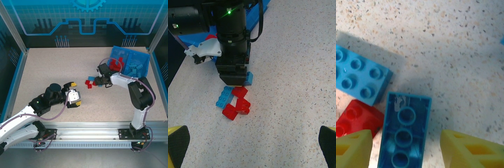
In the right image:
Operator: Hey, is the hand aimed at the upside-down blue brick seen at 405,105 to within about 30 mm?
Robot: yes
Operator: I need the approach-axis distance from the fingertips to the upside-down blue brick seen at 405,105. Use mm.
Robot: 18
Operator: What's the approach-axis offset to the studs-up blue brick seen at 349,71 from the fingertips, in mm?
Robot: 31
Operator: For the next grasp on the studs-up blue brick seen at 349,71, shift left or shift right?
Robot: left
